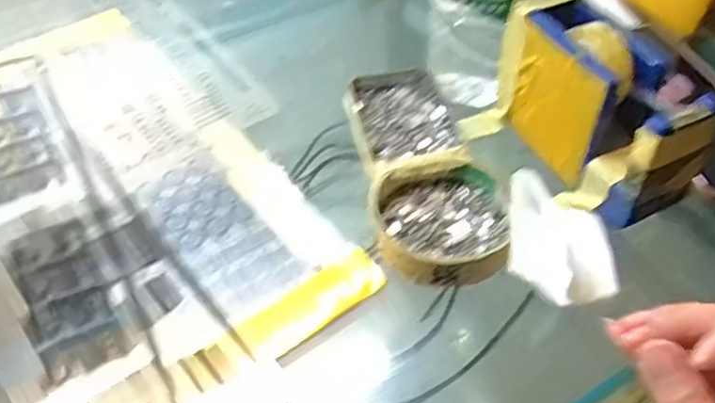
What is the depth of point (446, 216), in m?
0.374
